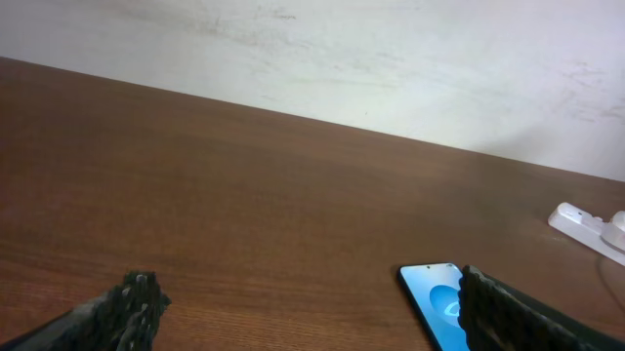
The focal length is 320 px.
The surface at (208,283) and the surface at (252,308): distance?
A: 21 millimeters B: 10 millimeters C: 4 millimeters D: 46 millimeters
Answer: D
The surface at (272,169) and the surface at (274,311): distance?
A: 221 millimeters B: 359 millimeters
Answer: A
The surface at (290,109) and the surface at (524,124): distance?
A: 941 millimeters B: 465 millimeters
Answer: B
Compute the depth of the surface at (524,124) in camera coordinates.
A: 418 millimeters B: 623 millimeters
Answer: B
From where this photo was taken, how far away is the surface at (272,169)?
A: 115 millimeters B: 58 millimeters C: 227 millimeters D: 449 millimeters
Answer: D
